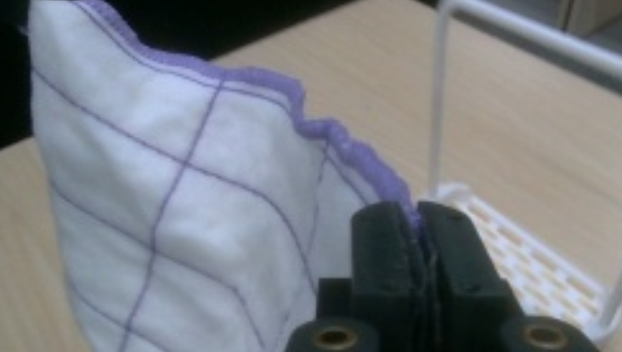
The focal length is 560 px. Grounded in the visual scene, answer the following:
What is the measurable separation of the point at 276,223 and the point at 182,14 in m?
1.259

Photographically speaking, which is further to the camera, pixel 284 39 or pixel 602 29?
pixel 602 29

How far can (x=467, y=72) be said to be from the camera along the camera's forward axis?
1.959 ft

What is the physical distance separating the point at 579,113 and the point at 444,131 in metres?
0.139

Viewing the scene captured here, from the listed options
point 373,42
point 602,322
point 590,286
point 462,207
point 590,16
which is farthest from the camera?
point 590,16

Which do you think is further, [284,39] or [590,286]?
[284,39]

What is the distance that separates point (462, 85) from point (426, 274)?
526 millimetres

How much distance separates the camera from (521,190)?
460mm

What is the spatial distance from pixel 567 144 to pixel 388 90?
0.608 ft

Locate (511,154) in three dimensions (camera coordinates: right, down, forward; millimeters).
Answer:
(183, -20, 495)

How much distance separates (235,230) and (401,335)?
3.93 inches

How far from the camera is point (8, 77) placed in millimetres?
1201

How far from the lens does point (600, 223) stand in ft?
1.396

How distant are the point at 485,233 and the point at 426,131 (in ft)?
0.474

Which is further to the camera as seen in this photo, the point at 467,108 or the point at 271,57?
the point at 271,57

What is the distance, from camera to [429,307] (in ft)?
0.259

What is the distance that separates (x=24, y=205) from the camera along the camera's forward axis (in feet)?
1.612

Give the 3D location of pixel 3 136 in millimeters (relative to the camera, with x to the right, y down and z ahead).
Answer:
(-668, -84, 1268)

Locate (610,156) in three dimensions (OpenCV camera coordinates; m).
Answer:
(0.270, -0.018, 0.481)

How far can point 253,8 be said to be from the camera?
1458 mm

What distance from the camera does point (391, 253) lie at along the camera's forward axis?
0.276ft

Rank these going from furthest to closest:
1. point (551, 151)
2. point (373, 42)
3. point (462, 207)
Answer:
point (373, 42) → point (551, 151) → point (462, 207)

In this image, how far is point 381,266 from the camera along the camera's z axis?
0.081 metres
